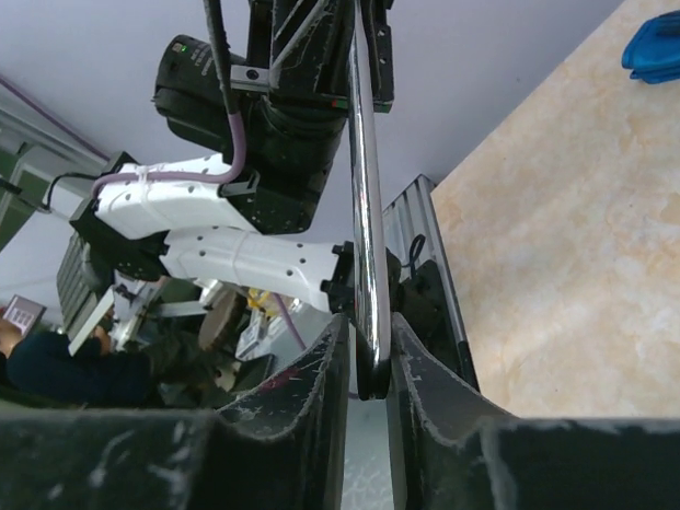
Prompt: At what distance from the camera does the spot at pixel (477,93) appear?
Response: 70.4 cm

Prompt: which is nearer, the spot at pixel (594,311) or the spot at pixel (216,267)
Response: the spot at pixel (594,311)

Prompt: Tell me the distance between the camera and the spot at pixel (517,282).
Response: 49.7 cm

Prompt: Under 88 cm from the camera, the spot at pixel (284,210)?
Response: yes

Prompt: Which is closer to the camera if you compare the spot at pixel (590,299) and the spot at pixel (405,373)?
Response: the spot at pixel (405,373)

